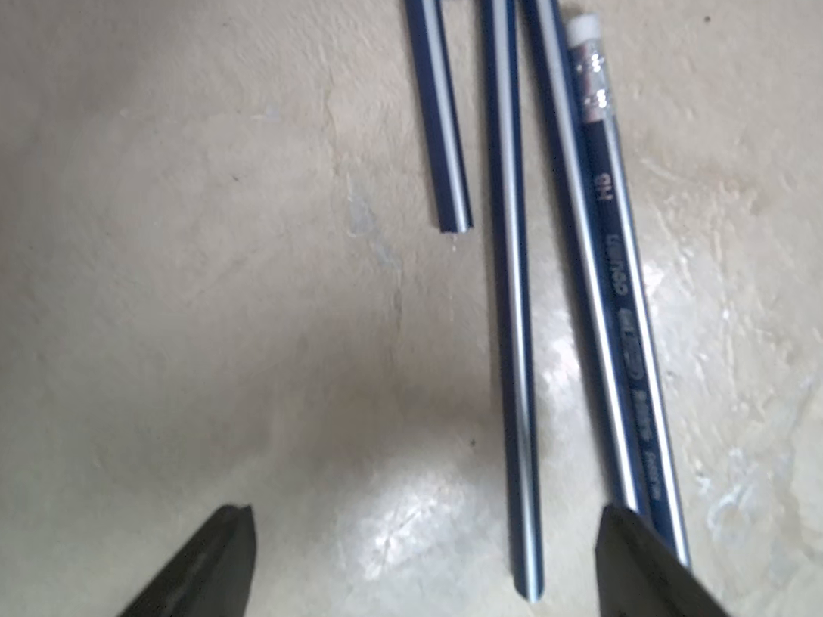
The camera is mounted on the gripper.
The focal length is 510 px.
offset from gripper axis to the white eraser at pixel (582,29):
right 28 millimetres and up 79 millimetres
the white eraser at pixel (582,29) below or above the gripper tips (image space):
above
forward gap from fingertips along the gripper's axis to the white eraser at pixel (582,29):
44 millimetres
